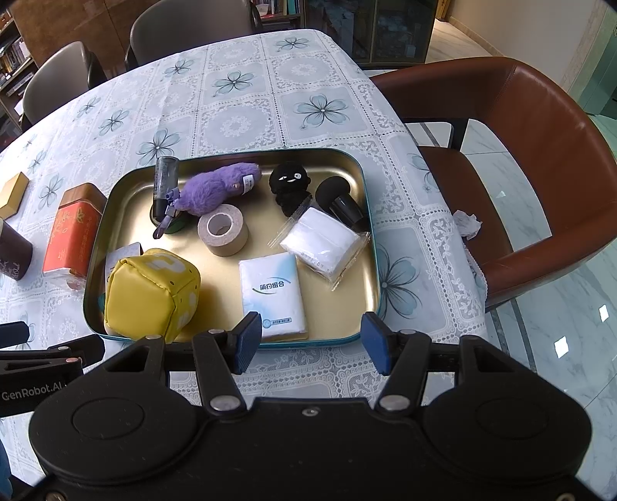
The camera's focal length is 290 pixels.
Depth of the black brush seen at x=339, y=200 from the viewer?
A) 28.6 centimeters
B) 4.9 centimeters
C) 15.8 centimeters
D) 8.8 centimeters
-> A
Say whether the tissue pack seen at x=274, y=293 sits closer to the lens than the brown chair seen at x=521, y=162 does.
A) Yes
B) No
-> A
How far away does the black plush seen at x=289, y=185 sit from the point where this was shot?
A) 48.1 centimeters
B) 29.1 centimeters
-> B
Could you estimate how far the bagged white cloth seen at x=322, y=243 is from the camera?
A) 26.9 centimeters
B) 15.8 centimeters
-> A
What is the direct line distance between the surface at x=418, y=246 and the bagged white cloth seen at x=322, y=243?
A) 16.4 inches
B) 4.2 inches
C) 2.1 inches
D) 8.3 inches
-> B
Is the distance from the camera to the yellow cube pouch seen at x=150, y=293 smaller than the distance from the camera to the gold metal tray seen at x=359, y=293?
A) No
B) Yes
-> B
